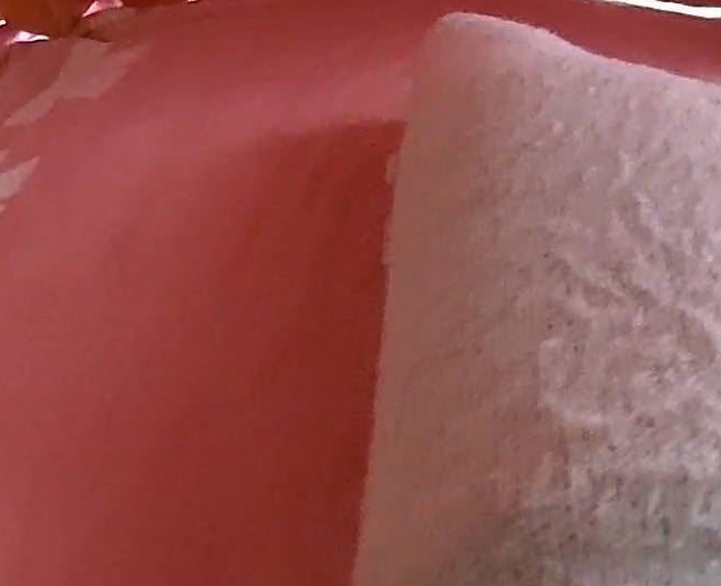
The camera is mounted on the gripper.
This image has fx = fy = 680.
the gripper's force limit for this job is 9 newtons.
Query: Quick sanity check: the white fleecy garment at pixel (x=720, y=384) more than 5 cm out from the camera? Write 1 for yes and 0 for no.
Result: 1
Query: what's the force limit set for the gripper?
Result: the gripper's force limit is 9 newtons.
Query: Please report the distance between the lens and point (x=702, y=185). Reply in plain English.
Result: Maybe 14.1 cm.
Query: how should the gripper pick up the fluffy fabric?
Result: pinch it gently by an edge
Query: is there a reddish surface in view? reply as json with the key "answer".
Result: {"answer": "yes"}
Query: what depth is the spot at pixel (x=57, y=496) at
Reply in plain English.
Result: Maybe 22.0 cm.
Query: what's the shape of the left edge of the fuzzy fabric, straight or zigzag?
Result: mostly straight
